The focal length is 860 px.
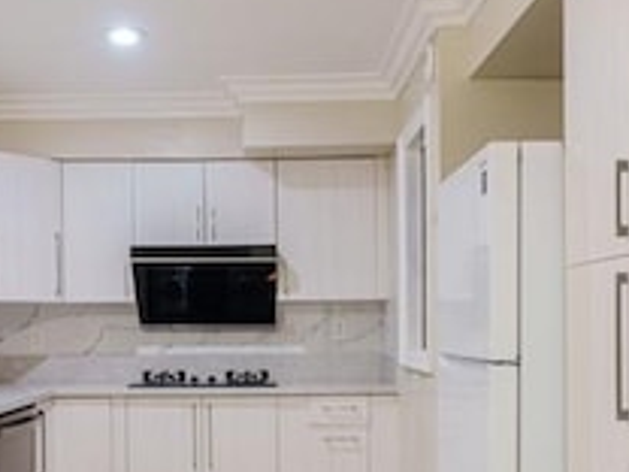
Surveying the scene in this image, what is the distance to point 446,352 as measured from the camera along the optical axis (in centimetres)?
281

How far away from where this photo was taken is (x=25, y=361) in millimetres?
4830

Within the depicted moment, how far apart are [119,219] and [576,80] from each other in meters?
2.98

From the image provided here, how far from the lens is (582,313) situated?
2.19 metres

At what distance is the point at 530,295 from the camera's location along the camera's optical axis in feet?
7.55

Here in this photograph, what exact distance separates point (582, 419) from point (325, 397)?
7.22 feet

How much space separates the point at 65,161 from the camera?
15.5 ft

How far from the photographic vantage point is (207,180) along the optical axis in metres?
4.74

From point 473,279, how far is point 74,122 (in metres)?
2.91

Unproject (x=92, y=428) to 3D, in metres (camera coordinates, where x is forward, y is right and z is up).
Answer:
(4.20, -1.13, -0.98)

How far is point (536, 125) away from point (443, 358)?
39.4 inches

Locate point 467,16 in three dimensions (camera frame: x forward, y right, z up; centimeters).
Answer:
(332, 55, 78)

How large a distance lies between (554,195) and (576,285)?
0.83 feet

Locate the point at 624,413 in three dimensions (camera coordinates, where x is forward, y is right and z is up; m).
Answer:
(1.96, 0.70, -0.41)

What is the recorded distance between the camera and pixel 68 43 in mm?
3760

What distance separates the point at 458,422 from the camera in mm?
2627

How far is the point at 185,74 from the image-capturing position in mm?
4239
